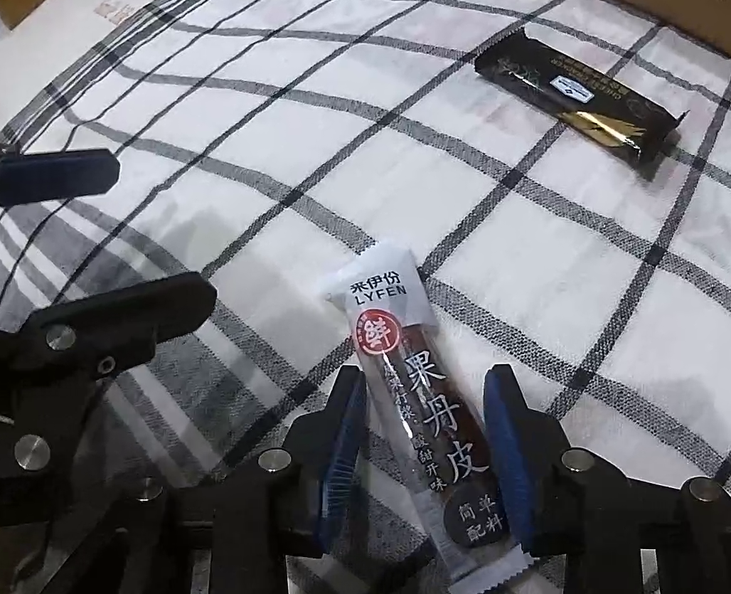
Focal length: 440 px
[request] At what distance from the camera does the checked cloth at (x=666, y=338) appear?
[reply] 11.6 cm
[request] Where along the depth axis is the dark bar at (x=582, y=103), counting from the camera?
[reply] 14.6 cm
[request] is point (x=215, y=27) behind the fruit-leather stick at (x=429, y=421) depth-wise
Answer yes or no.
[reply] Yes
